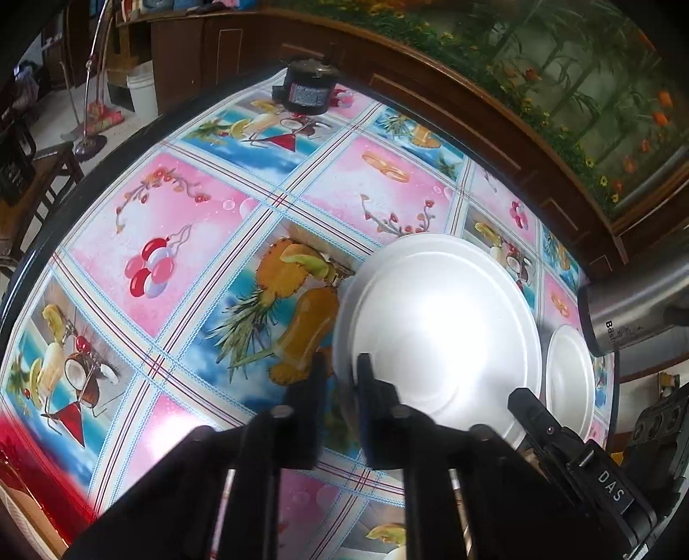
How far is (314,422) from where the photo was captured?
0.076 m

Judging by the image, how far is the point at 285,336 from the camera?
159 mm

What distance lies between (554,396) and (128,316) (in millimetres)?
393

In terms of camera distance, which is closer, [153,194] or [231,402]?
[231,402]

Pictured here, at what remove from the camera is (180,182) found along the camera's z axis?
0.174m

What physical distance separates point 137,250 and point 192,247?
4.5cm

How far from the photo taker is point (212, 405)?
0.428 ft

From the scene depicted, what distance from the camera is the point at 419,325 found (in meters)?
0.167

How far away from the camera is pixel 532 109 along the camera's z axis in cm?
59.5

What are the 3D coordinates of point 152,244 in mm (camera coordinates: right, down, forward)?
(-134, -34, 151)

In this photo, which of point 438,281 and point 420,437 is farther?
point 438,281

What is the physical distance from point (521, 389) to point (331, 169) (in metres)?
0.230

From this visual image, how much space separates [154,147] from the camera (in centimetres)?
17.9

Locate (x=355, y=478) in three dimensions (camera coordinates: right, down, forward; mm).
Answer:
(8, 116, 136)

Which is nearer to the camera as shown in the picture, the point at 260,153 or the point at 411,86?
the point at 260,153

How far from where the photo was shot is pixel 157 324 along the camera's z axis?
0.446 feet

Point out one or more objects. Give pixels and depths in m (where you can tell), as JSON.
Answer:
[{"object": "white bowl", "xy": [569, 379]}, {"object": "white foam plate", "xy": [435, 336], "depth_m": 0.170}, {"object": "bright picture cloth", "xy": [172, 224], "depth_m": 0.161}, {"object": "steel kettle", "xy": [625, 315]}, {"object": "fish tank", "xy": [560, 65]}]

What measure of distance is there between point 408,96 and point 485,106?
0.285 metres
